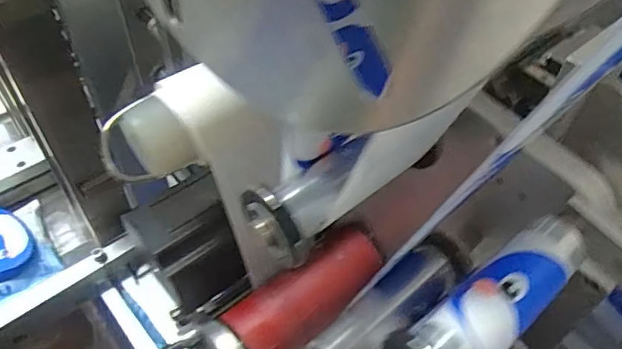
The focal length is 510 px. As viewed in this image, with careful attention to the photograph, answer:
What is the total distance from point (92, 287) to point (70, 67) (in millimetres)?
265

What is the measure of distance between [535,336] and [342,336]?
32.3 cm

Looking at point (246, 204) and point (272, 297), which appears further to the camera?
point (272, 297)

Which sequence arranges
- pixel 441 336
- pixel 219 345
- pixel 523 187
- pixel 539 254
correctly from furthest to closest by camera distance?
pixel 219 345, pixel 523 187, pixel 539 254, pixel 441 336

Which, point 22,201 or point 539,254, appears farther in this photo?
point 22,201

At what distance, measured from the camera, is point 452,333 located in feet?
0.67

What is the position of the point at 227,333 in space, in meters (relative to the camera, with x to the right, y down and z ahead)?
(-0.062, 0.120, 0.395)

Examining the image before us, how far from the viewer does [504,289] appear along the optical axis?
0.692 ft

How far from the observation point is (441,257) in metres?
0.30

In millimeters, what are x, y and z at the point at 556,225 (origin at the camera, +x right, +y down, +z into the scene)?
(117, 24, 237)

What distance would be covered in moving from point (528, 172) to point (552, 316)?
294 mm

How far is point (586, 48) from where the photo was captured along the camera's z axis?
1.207ft

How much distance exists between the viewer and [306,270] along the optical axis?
0.42m

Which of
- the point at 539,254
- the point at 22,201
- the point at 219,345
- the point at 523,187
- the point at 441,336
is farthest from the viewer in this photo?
the point at 22,201

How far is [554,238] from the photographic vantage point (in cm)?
23.3

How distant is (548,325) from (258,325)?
0.30 metres

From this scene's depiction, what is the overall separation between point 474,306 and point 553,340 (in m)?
0.37

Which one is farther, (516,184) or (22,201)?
(22,201)

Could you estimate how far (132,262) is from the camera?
1.974 ft

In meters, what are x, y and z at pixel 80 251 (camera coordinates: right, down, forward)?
(-0.259, 0.087, 0.601)

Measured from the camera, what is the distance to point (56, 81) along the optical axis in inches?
25.87

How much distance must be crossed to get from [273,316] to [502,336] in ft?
0.75

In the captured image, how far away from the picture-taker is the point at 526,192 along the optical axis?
27.4cm
